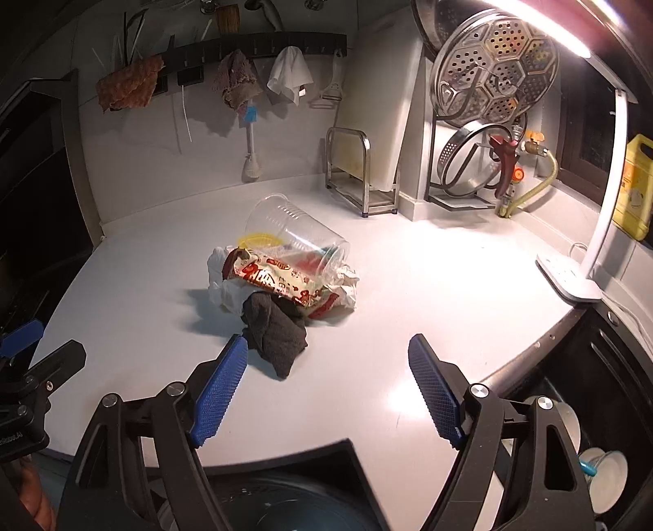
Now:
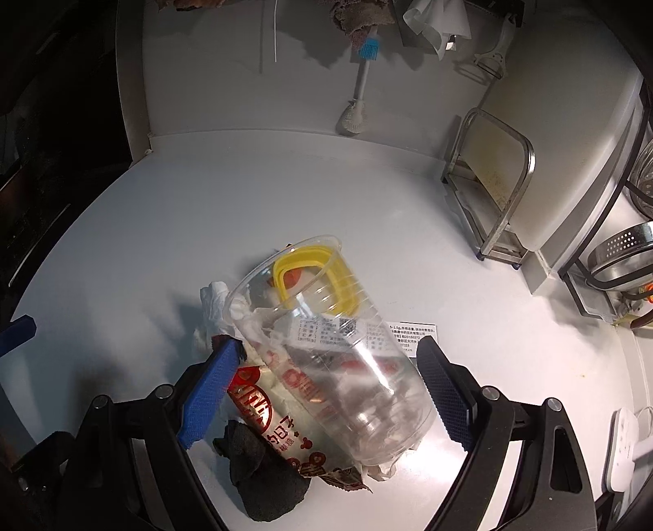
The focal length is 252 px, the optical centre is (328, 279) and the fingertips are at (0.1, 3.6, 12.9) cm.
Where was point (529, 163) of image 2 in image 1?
[365, 144]
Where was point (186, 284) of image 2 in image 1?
[183, 282]
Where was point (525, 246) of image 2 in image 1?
[385, 191]
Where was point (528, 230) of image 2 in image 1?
[381, 180]
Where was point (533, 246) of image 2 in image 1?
[387, 185]
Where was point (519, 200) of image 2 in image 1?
[369, 167]
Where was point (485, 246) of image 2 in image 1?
[363, 207]
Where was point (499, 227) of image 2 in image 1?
[366, 190]
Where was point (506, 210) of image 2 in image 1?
[364, 177]
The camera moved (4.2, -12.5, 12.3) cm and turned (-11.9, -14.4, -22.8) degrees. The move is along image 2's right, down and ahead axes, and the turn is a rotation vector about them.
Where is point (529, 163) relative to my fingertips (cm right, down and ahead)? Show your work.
Same point in image 1: (365, 144)
Lens distortion: too large to triangulate
Depth by eye ≈ 18.0 cm
Right of the camera ≈ 21.3 cm
Down from the camera ≈ -12.2 cm
Offset = (right, down, depth) - fingertips = (21.3, -12.2, 18.0) - (0.1, 3.6, 12.9) = (21.2, -15.8, 5.1) cm
If I closed now, would that point be between the fingertips? no
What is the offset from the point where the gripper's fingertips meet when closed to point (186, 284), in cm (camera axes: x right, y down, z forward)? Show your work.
Same point in image 1: (183, 282)
Lens distortion: too large to triangulate
Depth by eye ≈ 21.8 cm
Right of the camera ≈ -13.9 cm
Down from the camera ≈ 0.5 cm
Offset = (right, down, depth) - fingertips = (-13.9, 0.5, 21.8) - (0.1, 3.6, 12.9) = (-14.0, -3.1, 8.9) cm
If I closed now, would that point be between the fingertips? no
